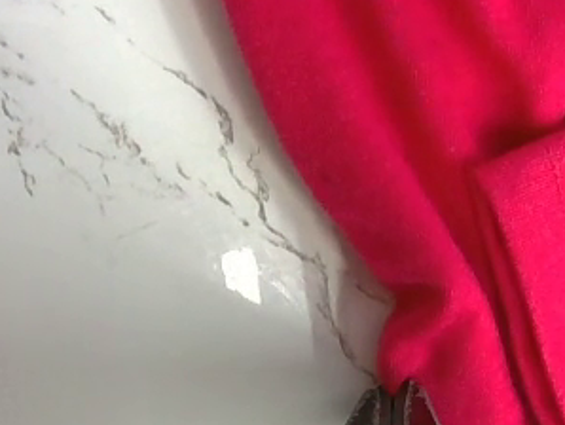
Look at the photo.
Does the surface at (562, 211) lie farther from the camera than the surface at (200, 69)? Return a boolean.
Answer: True
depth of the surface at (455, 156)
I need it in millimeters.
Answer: 144mm.
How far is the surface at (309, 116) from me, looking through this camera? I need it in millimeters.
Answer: 136mm.
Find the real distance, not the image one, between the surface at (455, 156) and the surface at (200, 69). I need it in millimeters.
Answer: 50mm.
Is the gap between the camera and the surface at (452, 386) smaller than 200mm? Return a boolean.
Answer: True
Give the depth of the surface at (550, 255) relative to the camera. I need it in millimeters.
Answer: 150mm.
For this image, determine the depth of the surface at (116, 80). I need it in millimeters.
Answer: 125mm.
